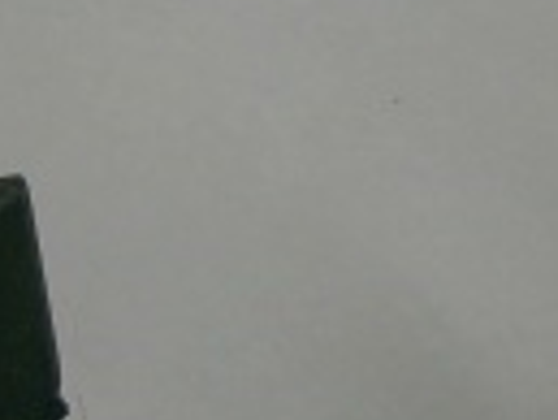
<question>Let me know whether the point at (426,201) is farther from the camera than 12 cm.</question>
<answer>yes</answer>
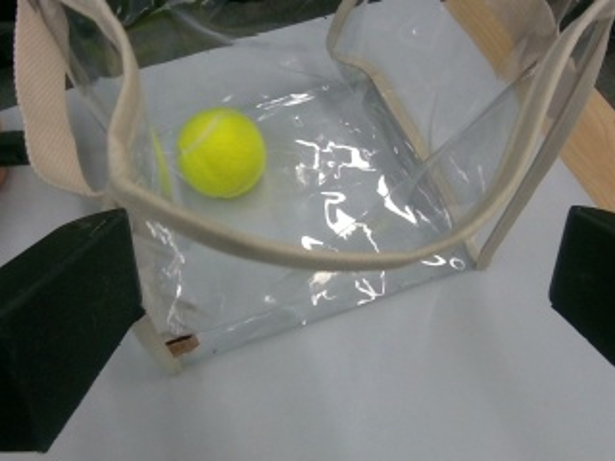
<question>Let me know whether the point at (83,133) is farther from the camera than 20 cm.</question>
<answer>yes</answer>
